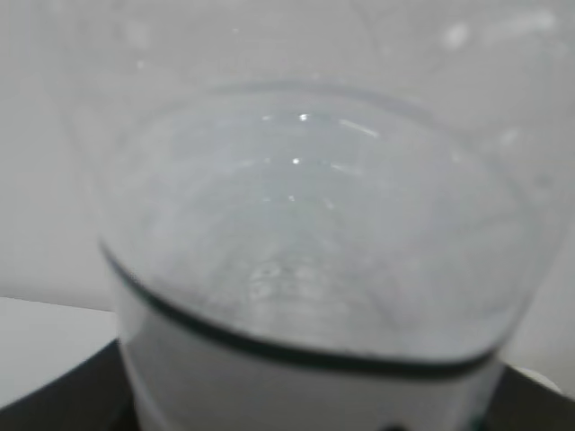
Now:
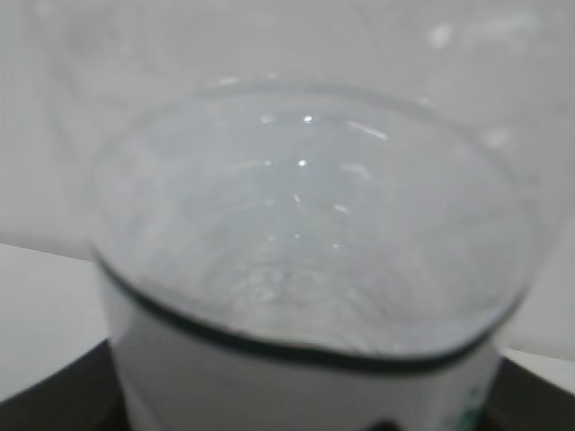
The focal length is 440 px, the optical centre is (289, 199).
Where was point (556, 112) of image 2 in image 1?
[476, 143]
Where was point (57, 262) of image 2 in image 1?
[11, 305]
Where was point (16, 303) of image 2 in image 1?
out of view
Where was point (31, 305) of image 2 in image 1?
out of view
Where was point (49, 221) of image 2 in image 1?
[2, 263]
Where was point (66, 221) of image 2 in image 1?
[19, 263]
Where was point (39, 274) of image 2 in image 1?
out of view
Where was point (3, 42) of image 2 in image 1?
out of view
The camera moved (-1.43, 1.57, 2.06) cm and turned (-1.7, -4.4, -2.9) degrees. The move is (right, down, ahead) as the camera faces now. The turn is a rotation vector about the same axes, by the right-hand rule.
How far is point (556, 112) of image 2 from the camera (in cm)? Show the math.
In image 1: (476, 143)
Lens distortion: small
With the camera's turn undone = (476, 143) rotated by (1.7, 4.4, 2.9) degrees = (521, 138)
Shift in x = 521 - 556 = -35 px
Pixels from centre = 521 - 289 = 232 px
Depth = (focal length * move right - pixels from centre * move ahead) / shift = (440 * (-1.43) - 232 * 2.06) / (-35) = (-629.2 - 477.92) / (-35) = -1107.12 / (-35) = 31.6 cm
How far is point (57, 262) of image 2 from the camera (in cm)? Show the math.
In image 1: (11, 305)
Lens distortion: small
With the camera's turn undone = (11, 305) rotated by (1.7, 4.4, 2.9) degrees = (53, 274)
Shift in y = 274 - 262 = 12 px
Pixels from centre = 274 - 199 = 75 px
Depth = (focal length * move down - pixels from centre * move ahead) / shift = (440 * 1.57 - 75 * 2.06) / 12 = (690.8 - 154.5) / 12 = 536.3 / 12 = 44.7 cm
